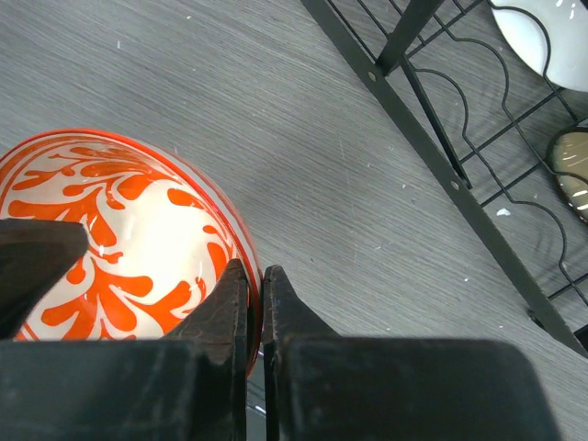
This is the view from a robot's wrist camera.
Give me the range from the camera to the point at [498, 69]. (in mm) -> Roughly 326mm.
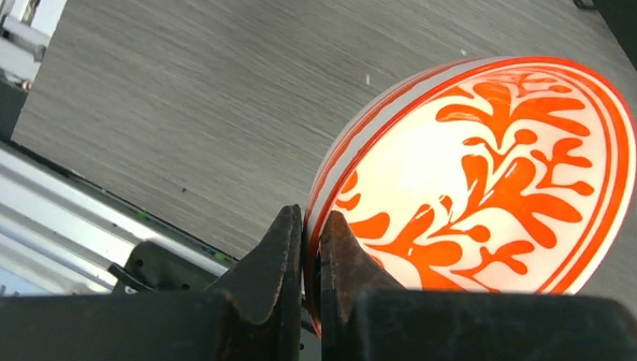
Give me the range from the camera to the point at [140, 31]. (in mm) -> Roughly 331mm.
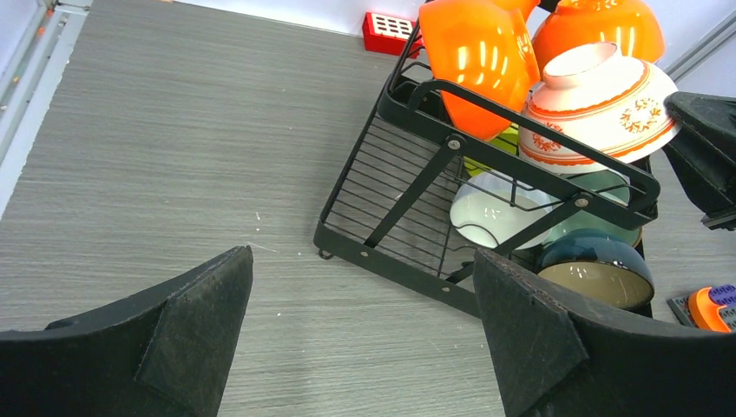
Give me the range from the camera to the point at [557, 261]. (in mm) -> Roughly 425mm.
